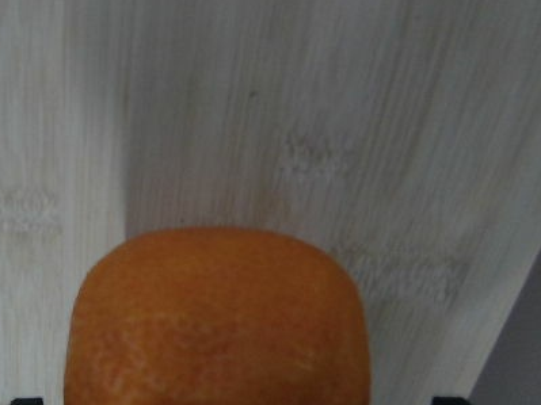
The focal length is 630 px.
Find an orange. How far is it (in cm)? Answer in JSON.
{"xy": [217, 366], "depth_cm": 12.5}
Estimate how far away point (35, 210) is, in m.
0.181
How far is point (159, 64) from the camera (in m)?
0.154
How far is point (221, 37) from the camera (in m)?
0.149
